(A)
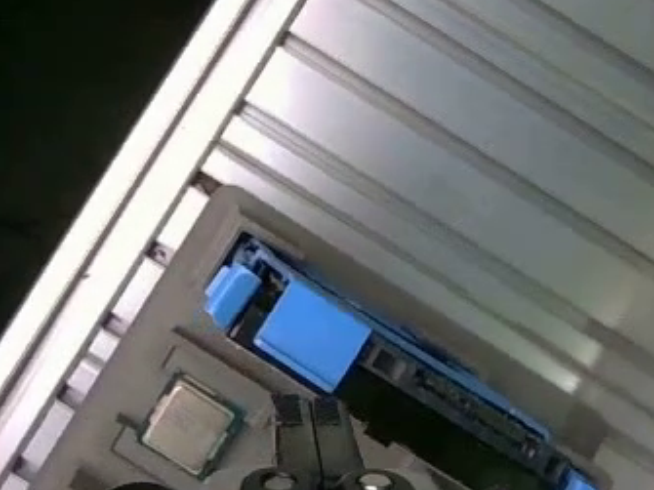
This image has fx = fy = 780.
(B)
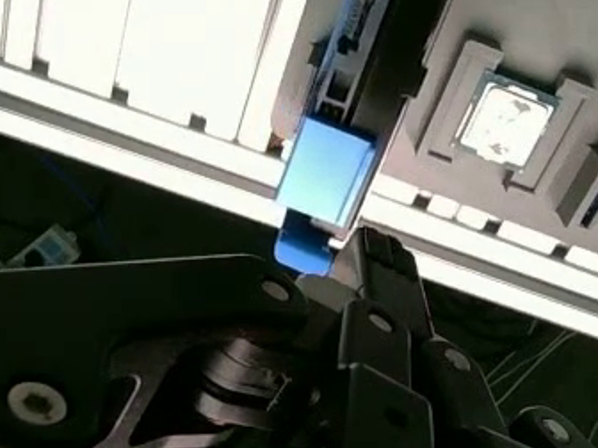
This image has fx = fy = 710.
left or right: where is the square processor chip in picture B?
right
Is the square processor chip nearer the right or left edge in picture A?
left
